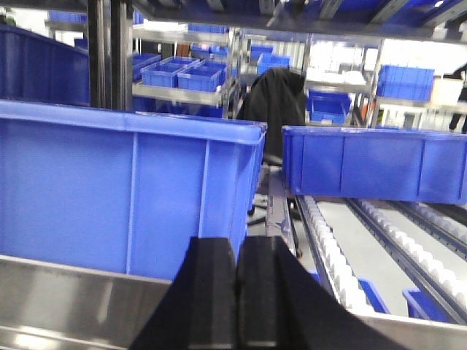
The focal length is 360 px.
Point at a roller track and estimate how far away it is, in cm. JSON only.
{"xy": [331, 251], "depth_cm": 53.9}
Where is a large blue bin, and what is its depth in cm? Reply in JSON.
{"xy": [125, 189], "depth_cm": 33.6}
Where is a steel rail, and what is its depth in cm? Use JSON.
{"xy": [66, 306], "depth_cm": 35.5}
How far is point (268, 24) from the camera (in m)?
1.090
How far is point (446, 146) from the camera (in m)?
0.866
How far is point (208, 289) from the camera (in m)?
0.087
